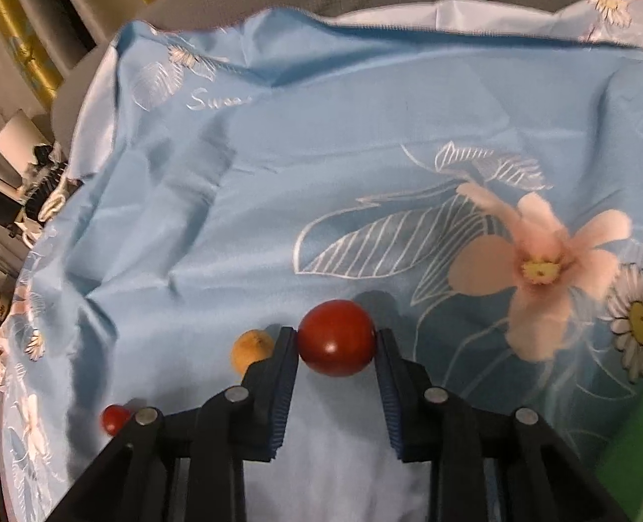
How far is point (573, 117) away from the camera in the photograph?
0.17 metres

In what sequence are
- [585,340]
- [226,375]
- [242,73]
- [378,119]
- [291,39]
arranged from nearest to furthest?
[585,340] → [226,375] → [378,119] → [291,39] → [242,73]

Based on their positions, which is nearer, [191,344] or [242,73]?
[191,344]

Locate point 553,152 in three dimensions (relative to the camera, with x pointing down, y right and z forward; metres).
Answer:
(-0.078, 0.164, 0.161)

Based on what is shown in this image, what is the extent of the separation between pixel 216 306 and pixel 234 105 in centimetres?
28.4

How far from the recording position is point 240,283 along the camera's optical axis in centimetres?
16.8

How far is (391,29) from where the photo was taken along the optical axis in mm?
269

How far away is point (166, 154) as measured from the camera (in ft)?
1.00

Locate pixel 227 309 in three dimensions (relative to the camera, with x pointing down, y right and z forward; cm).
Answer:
(2.9, -5.7, 17.7)

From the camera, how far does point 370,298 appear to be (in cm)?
15.3

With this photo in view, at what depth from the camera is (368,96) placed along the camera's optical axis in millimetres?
263

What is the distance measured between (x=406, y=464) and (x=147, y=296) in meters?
0.18

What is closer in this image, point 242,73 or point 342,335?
point 342,335

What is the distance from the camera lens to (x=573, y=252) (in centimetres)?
10.6

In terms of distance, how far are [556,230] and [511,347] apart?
0.284 ft

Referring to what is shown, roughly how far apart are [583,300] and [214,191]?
9.93 inches

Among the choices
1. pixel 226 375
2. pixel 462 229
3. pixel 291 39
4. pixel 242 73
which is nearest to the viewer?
pixel 462 229

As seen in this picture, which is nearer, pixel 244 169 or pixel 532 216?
pixel 532 216

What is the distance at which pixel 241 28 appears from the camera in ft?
0.87

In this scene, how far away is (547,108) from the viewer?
185 millimetres

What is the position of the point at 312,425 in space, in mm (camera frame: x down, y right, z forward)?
(82, -5, 137)

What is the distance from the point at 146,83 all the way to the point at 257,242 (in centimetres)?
34.6

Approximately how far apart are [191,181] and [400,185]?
0.17 m
